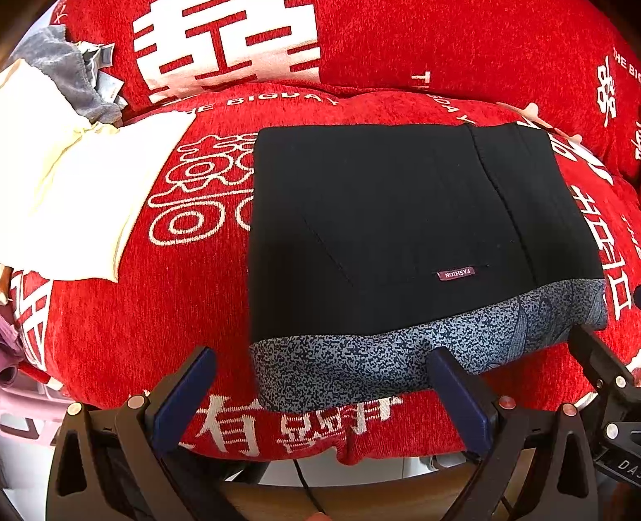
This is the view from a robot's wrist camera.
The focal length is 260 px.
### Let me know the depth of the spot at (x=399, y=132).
approx. 17.6 cm

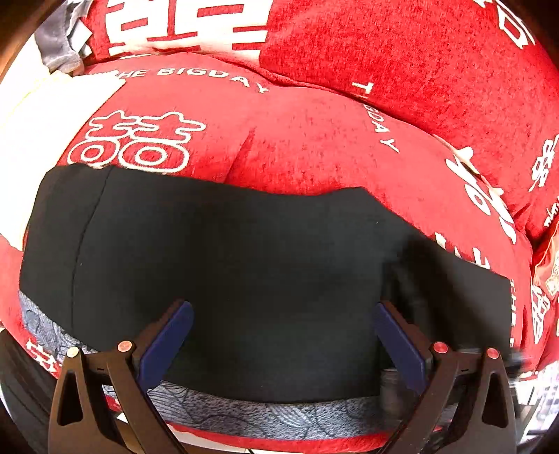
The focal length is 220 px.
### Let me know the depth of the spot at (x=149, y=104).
approx. 19.8 cm

